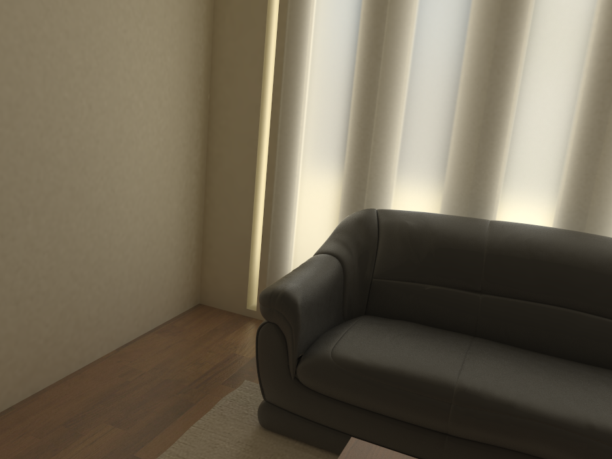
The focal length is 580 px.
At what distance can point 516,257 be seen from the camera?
255 cm

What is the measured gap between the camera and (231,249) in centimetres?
363

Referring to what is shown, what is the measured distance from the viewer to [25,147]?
2.33 m

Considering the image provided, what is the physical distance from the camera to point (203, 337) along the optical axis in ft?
10.9

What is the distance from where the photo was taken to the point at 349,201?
3.23 meters

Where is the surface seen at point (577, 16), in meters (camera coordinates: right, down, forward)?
(1.22, -0.96, 2.62)

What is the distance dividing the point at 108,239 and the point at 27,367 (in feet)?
2.27

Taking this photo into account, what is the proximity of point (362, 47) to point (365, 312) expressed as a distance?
4.50 ft

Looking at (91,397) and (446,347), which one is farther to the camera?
(91,397)

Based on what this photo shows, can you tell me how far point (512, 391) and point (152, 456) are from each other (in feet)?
4.55

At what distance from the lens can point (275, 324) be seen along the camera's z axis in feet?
7.82

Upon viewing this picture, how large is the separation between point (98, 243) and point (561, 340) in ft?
7.11

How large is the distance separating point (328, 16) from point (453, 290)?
1570 mm

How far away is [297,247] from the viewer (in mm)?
3418

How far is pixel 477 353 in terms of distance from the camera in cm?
235

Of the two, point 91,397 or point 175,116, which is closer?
point 91,397

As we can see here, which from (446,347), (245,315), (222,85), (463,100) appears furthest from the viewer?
(245,315)

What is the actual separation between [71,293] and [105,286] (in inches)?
9.2

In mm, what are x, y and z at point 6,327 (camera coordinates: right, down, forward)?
(-1244, 406, 2405)

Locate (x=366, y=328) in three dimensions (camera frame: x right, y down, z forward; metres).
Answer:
(0.27, 0.43, 2.53)

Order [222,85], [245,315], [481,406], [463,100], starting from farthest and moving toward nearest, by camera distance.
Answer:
[245,315] > [222,85] > [463,100] > [481,406]

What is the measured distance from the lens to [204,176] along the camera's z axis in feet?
11.8
